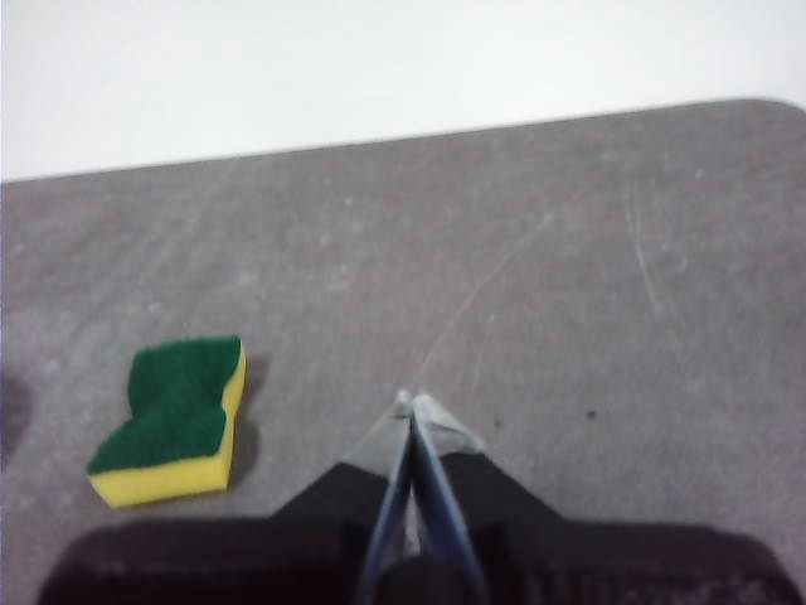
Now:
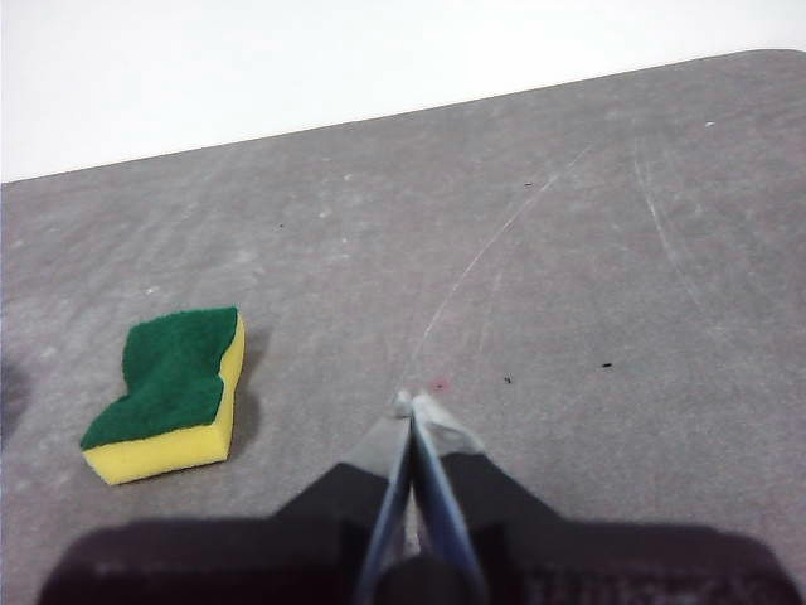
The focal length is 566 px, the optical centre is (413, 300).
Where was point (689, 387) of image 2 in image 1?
[667, 442]
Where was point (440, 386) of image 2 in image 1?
hidden
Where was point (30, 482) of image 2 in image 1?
[33, 500]
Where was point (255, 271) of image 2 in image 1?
[256, 295]
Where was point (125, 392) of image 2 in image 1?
[129, 417]
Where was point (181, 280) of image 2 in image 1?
[183, 299]
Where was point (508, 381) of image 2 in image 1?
[497, 424]
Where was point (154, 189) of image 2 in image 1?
[156, 200]
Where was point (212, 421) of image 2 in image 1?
[214, 452]
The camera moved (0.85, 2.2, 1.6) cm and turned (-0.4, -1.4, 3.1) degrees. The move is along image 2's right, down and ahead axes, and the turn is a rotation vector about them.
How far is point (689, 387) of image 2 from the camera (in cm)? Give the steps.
Match in image 1: (667, 442)
Lens distortion: small
Corrected for the turn = (667, 442) rotated by (0.4, 1.4, -3.1) degrees = (691, 425)
Shift in y = 425 - 387 = 38 px
Pixels from centre = 425 - 300 = 125 px
Depth = (focal length * move down - pixels from centre * move ahead) / shift = (566 * 2.2 - 125 * 1.6) / 38 = (1245.2 - 200) / 38 = 1045.2 / 38 = 27.5 cm
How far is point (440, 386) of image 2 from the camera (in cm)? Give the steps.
Match in image 1: hidden, so can't triangulate
Depth by eye: about 30.9 cm
